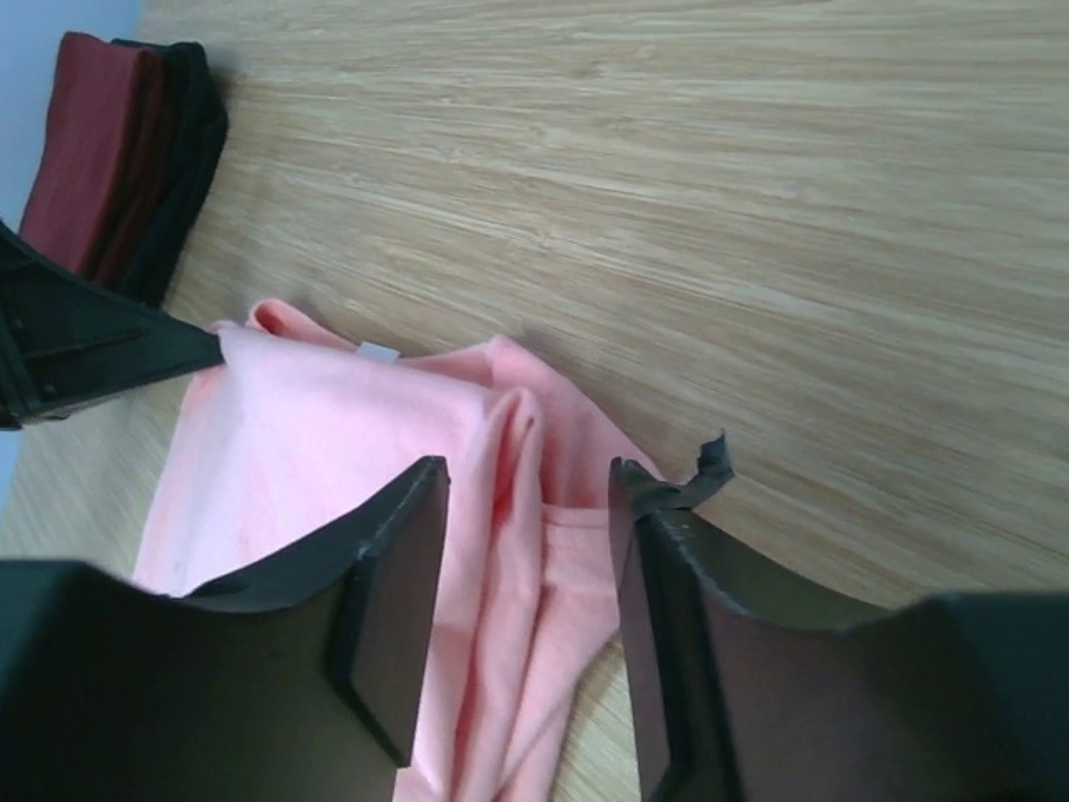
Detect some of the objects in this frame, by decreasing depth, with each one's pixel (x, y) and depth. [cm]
- dark red folded cloth: [99, 182], 38.1 cm
- black folded cloth: [201, 116], 37.3 cm

